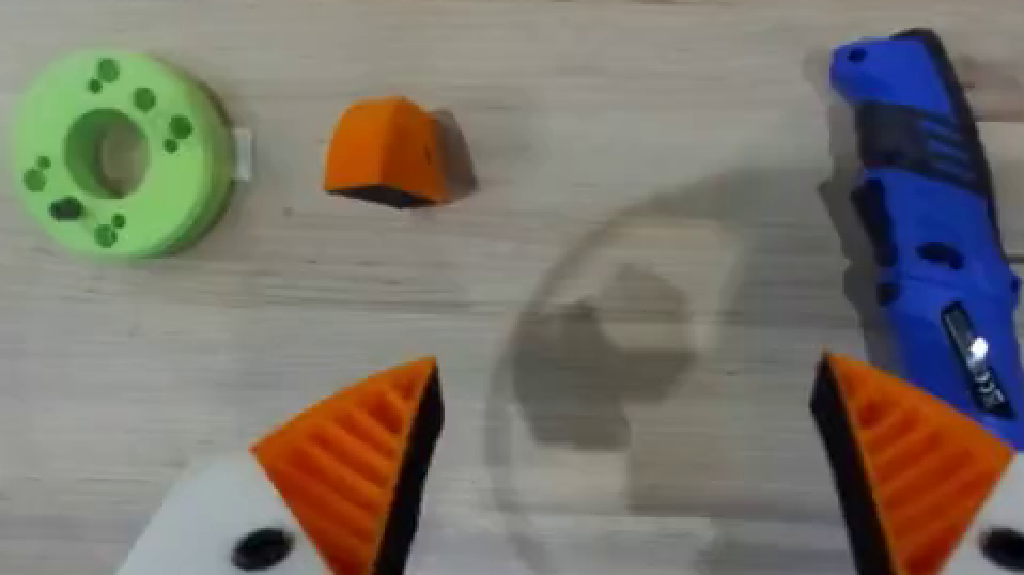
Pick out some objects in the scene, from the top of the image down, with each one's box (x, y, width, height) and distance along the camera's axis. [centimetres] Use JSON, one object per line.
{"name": "green ring", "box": [13, 49, 222, 210], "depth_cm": 33.1}
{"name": "orange plastic block", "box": [325, 98, 124, 111], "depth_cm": 27.4}

